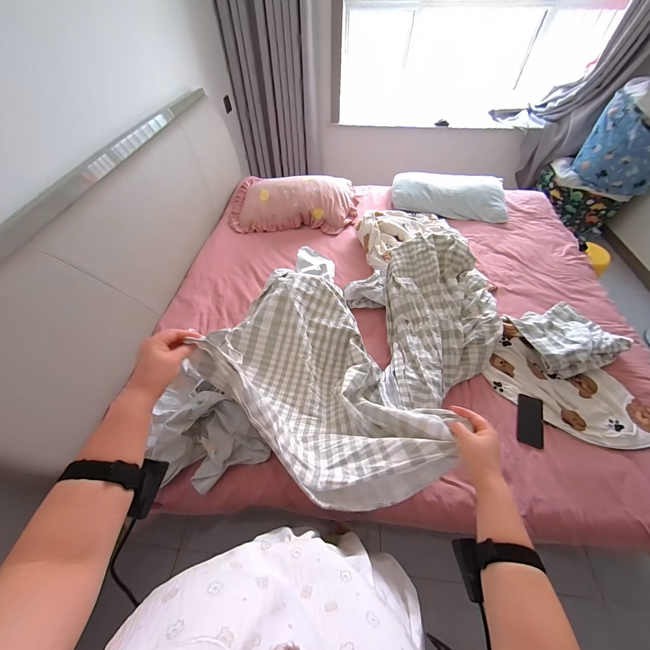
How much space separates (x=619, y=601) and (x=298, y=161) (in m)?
3.095

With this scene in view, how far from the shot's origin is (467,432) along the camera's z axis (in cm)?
47.9

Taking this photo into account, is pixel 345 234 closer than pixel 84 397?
No

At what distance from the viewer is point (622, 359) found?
1.060 metres

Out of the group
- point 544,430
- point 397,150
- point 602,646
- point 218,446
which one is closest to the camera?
point 218,446

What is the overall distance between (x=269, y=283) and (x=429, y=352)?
2.037 ft

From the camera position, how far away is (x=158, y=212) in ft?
3.873

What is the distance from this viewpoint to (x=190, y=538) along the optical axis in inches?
44.61

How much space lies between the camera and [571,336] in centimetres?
103.1

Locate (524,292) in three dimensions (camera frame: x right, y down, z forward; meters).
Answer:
(0.919, -0.148, 1.276)

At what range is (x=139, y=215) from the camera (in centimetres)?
109.2

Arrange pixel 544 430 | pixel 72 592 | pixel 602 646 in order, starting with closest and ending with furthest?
pixel 72 592 → pixel 544 430 → pixel 602 646

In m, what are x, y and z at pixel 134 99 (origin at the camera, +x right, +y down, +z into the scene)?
(-0.853, -1.009, 1.242)

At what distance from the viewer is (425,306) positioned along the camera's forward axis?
103.0 centimetres

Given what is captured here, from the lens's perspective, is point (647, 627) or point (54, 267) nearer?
point (54, 267)

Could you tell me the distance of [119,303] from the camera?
102.2cm

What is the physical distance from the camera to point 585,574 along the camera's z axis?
105.8 cm

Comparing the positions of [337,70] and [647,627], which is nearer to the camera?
[647,627]

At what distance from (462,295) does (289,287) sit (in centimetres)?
66.5

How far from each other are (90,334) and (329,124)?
2300 millimetres

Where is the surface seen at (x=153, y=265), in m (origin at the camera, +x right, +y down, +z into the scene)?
(-0.718, -0.250, 1.160)

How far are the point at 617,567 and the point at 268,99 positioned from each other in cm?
322.5

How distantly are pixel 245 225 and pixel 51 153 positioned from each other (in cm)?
77.7
